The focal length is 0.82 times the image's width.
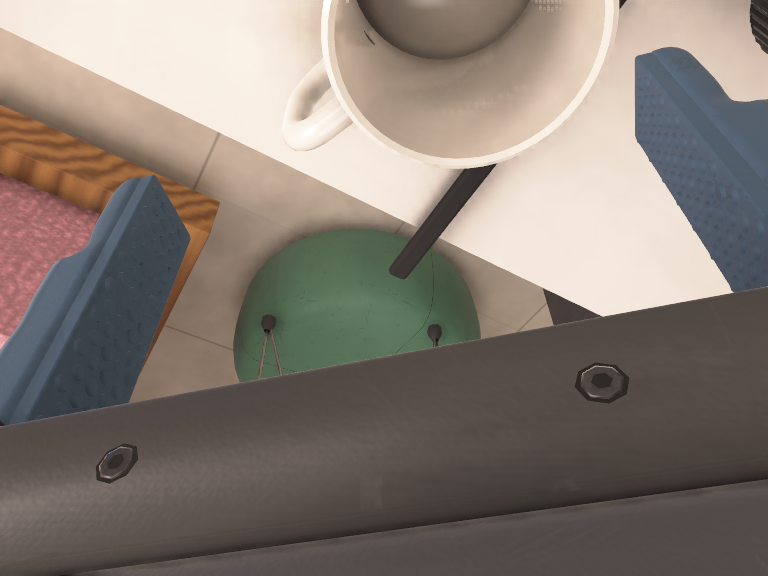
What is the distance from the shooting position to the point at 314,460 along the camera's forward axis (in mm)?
61

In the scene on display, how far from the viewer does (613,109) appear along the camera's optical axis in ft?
1.004

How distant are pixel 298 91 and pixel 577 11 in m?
0.111

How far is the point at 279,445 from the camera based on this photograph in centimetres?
6.4

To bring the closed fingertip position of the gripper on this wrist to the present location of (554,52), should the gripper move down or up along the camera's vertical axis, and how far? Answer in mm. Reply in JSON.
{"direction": "up", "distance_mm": 54}

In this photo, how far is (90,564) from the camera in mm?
60

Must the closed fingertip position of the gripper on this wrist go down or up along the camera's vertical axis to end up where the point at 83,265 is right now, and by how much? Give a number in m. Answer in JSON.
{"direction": "down", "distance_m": 0.027}

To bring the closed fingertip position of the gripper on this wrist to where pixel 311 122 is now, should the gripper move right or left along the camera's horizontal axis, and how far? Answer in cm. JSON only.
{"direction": "left", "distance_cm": 2.7}

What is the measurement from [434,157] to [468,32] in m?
0.088

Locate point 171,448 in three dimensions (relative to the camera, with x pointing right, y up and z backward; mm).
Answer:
(-22, -17, -67)

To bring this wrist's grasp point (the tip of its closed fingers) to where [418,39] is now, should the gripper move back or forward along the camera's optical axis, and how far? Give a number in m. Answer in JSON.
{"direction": "forward", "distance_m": 0.128}

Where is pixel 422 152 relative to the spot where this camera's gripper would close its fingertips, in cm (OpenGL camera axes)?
(1.2, 1.6, -7.1)

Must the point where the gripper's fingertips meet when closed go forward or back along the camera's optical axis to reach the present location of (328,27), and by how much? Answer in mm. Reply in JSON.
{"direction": "forward", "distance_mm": 41}

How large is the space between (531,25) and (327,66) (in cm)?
10.4

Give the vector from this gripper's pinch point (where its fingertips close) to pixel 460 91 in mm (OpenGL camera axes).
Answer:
(30, 49, -109)

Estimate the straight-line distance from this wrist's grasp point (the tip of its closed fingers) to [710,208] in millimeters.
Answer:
71

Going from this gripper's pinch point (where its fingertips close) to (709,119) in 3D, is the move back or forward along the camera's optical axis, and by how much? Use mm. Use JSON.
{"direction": "back", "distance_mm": 40}

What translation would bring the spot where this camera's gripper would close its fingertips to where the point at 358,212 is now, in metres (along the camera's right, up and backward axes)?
(-0.053, 0.121, -1.133)

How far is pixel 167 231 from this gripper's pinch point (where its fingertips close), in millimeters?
56

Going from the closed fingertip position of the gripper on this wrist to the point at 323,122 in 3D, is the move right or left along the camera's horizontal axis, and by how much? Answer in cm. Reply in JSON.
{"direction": "left", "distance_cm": 2.3}
